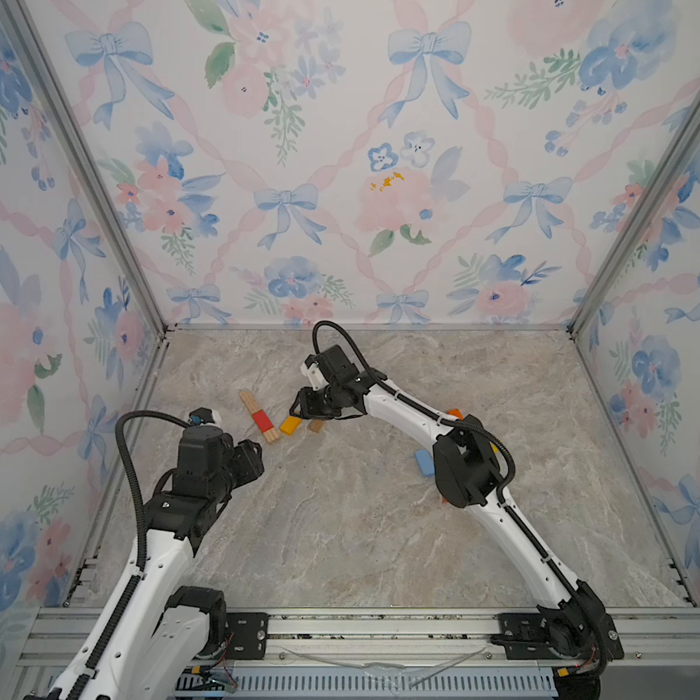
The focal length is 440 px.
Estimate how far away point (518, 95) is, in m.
0.825
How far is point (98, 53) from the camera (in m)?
0.764
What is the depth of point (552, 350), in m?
1.193
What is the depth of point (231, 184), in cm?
95.4
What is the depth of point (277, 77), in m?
0.804
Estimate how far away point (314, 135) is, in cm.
88.2
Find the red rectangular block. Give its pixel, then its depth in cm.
(261, 419), 104.1 cm
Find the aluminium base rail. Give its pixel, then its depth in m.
(385, 638), 0.770 m
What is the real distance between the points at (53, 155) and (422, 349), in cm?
91.9
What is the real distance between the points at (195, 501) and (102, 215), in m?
0.722
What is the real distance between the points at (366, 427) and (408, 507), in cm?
21.0
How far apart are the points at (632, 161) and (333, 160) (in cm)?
62.6
